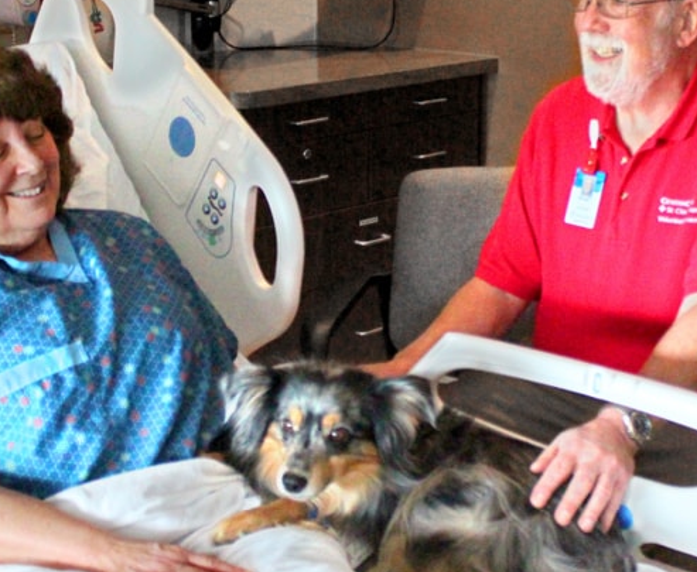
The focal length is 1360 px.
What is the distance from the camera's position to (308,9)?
14.6 ft

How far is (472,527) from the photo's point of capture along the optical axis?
1.67m

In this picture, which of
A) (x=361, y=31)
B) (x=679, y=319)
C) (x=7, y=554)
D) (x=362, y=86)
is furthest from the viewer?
(x=361, y=31)

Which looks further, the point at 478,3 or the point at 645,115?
the point at 478,3

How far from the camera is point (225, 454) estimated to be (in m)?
1.92

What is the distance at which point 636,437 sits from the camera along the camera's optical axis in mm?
1761

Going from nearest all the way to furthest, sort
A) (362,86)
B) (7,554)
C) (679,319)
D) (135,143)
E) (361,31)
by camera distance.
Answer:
(7,554)
(679,319)
(135,143)
(362,86)
(361,31)

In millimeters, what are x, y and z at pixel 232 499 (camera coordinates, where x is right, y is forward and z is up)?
(-156, 1840, -288)

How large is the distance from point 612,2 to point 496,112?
1933 mm

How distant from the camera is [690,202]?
2.18 m

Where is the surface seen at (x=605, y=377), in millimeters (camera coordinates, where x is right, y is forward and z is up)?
(323, 1720, -115)

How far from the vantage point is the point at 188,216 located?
249cm

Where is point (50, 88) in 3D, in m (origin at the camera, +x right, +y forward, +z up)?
(-0.43, 1.97, 0.29)

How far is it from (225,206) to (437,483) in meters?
0.88

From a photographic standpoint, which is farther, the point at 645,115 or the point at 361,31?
the point at 361,31

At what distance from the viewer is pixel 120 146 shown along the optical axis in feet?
8.46

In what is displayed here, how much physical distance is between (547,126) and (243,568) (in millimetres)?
1075

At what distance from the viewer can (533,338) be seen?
8.21 ft

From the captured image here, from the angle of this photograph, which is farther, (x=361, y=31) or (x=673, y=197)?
(x=361, y=31)

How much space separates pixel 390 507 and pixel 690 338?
1.96ft

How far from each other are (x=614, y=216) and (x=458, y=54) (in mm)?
1977

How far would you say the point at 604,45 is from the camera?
2218mm

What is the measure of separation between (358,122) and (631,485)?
2.16 meters
